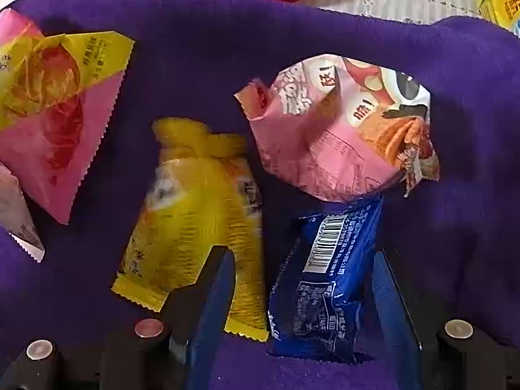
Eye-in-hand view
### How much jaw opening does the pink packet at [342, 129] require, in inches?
~2.4 in.

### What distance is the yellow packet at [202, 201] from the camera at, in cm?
~11.7 cm.

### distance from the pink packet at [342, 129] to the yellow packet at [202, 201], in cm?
~5.3 cm.

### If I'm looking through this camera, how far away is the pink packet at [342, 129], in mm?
~129 mm.

